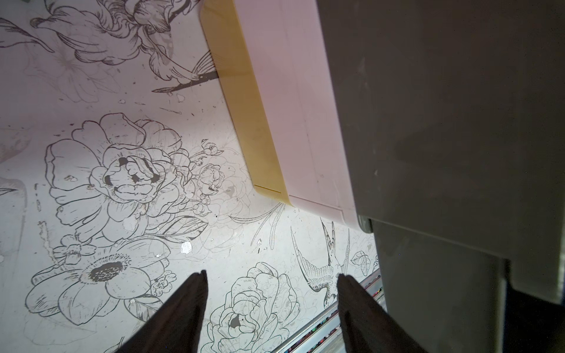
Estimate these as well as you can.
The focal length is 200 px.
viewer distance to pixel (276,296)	271mm
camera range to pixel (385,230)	113mm
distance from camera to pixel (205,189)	213mm
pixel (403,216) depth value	93mm
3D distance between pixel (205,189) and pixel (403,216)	179mm
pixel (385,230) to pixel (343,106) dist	70mm
